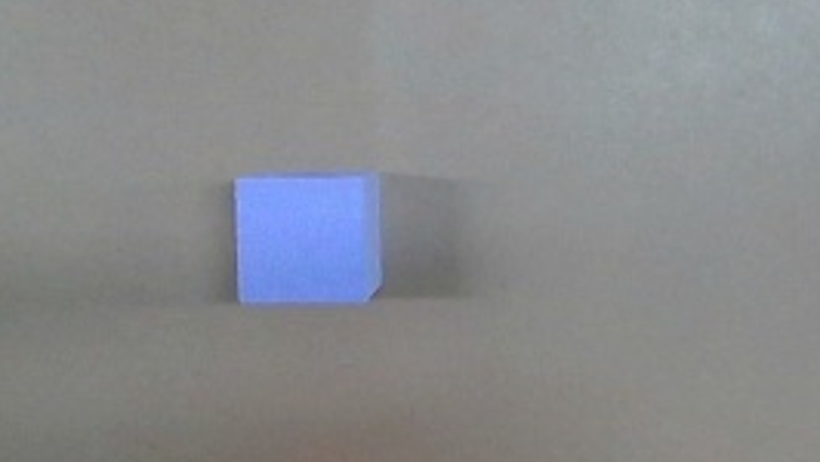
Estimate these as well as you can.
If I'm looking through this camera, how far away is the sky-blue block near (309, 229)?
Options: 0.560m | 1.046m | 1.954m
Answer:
0.560m
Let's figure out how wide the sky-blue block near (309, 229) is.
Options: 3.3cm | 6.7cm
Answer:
6.7cm
